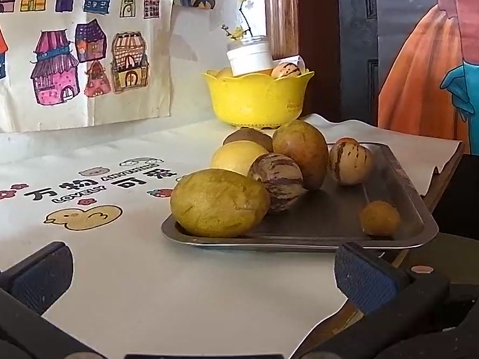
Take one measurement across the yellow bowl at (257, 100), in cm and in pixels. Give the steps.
Physical size ≈ 16.8 cm
Edges: (211, 99), (304, 100)
Size in the image = √((304 − 211)² + (100 − 99)²) = 93 px
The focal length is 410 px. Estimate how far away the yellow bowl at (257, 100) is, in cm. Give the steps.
Depth = focal length × physical size ÷ size in the image = 410 × 16.8 ÷ 93 = 74.1 cm
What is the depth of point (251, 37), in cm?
80.8
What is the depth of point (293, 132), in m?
0.372
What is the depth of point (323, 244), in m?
0.262
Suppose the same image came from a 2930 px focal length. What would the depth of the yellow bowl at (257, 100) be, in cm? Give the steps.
Depth = focal length × physical size ÷ size in the image = 2930 × 16.8 ÷ 93 = 529.3 cm
